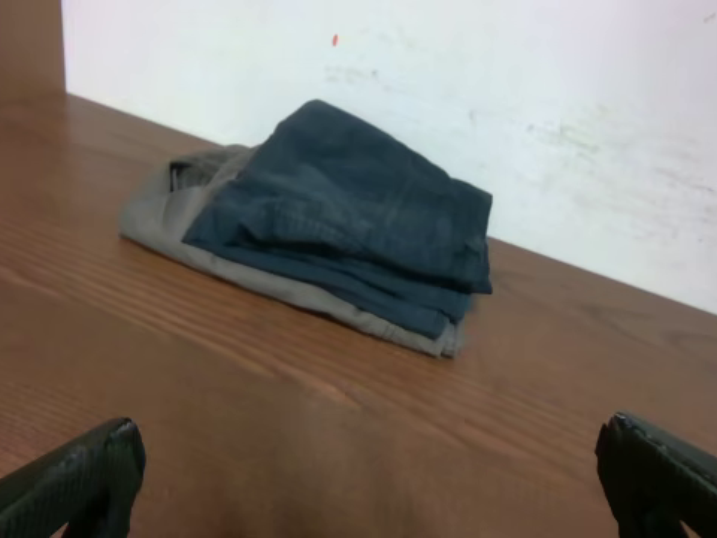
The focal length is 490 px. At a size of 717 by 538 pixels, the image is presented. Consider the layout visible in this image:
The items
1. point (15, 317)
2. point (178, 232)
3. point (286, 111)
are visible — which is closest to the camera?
point (15, 317)

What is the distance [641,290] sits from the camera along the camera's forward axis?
0.59m

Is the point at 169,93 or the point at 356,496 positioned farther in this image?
the point at 169,93

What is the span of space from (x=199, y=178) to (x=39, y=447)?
0.26 metres

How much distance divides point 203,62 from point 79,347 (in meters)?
0.41

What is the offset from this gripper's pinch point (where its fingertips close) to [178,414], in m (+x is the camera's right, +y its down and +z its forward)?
(-0.108, 0.052, 0.193)

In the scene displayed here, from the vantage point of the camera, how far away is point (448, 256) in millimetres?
416

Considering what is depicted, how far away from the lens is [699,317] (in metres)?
0.57

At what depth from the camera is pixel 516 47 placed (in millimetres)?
497

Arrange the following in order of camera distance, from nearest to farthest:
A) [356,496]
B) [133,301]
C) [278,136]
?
[356,496], [133,301], [278,136]

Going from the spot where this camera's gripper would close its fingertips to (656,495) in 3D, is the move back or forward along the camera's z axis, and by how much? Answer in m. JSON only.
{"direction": "back", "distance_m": 0.019}

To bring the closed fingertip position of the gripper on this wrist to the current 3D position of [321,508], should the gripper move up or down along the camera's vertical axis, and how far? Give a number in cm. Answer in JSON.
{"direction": "down", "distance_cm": 9.5}

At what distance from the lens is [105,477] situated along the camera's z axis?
0.08m

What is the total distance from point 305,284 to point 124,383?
14.6cm

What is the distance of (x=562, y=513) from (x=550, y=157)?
0.38 meters

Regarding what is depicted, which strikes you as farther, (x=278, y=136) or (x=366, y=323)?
(x=278, y=136)

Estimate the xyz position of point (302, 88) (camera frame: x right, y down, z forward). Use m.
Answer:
(-0.066, -0.212, 0.572)

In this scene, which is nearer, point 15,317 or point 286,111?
point 15,317

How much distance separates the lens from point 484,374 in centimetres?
38.4

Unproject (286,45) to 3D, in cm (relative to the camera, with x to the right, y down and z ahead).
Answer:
(-8.2, -25.4, 55.3)

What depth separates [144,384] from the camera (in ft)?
0.98

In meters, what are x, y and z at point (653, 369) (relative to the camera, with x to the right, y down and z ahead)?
(0.279, 0.095, 0.447)

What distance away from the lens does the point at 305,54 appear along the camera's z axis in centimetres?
55.3

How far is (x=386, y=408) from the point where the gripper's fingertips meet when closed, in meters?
0.24

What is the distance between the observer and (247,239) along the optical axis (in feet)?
1.25

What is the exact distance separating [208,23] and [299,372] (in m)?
0.44
